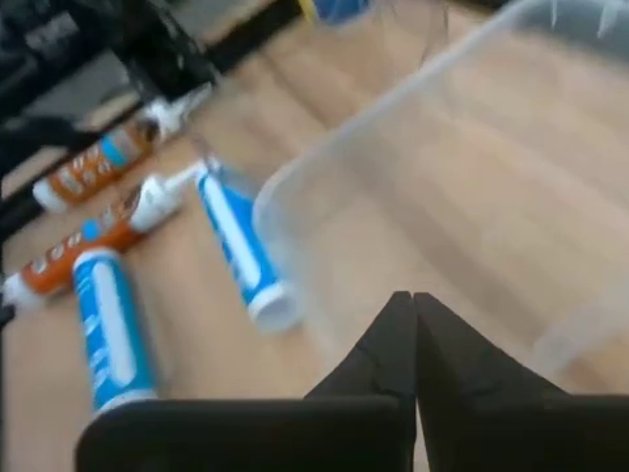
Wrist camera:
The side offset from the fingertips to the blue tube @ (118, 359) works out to 24.0 cm left.
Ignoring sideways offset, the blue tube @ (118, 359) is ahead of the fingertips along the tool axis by 22.1 cm.
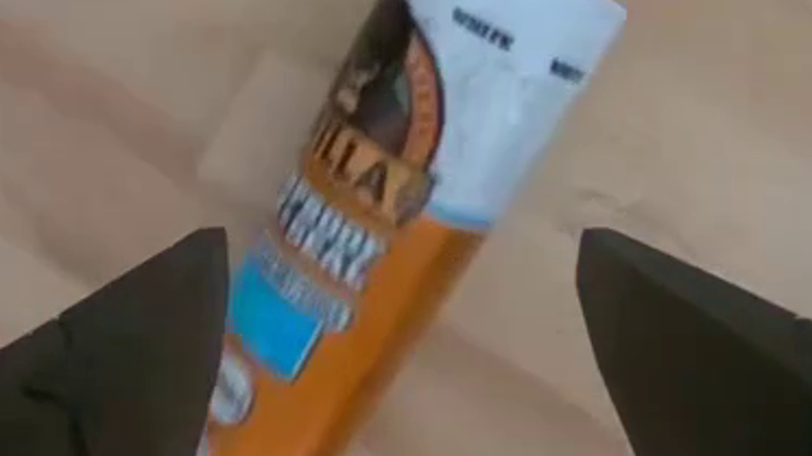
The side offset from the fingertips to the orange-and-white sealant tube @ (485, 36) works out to 1.5 cm right.
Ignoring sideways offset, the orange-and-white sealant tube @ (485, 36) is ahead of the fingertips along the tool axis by 3.0 cm.
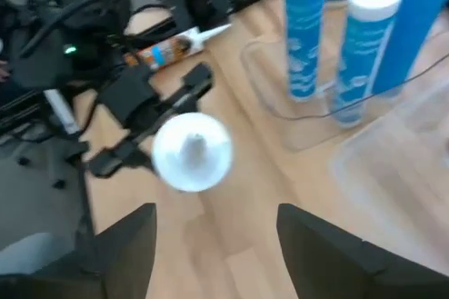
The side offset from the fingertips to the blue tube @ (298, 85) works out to 16.1 cm right.
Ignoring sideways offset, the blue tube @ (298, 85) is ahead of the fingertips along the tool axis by 39.4 cm.
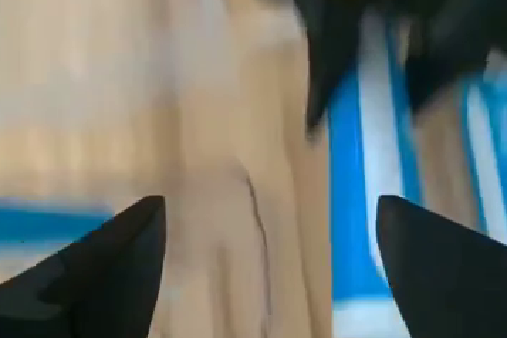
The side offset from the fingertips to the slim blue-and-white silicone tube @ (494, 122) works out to 19.7 cm right.
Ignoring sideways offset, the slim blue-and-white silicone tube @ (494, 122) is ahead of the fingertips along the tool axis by 24.8 cm.
